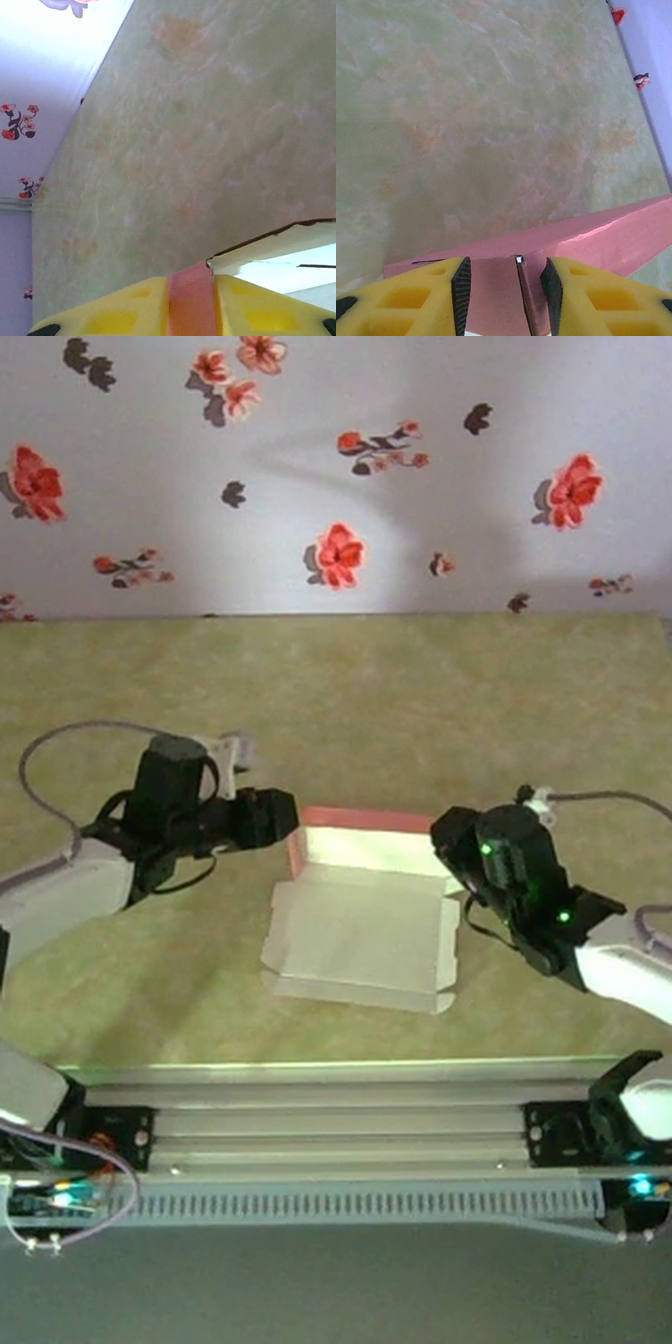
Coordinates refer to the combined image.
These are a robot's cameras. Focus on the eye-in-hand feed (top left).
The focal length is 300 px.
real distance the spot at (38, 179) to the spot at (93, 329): 0.786 meters.
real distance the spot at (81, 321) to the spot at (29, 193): 0.849 meters.
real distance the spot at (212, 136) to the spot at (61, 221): 0.442 meters.
